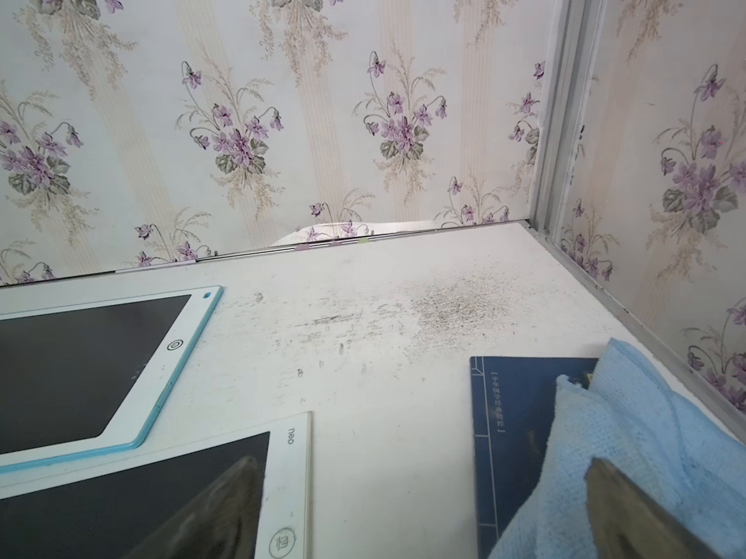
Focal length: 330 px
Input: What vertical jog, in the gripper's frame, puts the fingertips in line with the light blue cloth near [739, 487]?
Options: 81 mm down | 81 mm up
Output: 81 mm down
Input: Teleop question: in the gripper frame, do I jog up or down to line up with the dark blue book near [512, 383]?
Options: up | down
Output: down
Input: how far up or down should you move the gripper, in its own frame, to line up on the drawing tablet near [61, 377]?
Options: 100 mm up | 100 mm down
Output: 100 mm down
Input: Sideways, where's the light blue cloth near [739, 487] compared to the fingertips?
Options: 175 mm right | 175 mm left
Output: 175 mm right
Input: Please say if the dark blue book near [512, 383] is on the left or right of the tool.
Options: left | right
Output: right
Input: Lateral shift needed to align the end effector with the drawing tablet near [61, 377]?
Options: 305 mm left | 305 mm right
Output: 305 mm left
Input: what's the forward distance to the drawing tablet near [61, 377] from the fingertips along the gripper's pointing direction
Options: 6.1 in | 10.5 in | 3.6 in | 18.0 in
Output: 6.1 in
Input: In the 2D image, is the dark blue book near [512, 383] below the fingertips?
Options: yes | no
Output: no
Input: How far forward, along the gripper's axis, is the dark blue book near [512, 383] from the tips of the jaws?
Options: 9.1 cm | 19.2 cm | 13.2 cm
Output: 13.2 cm
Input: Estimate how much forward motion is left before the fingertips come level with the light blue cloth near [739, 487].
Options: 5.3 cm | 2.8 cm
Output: 5.3 cm
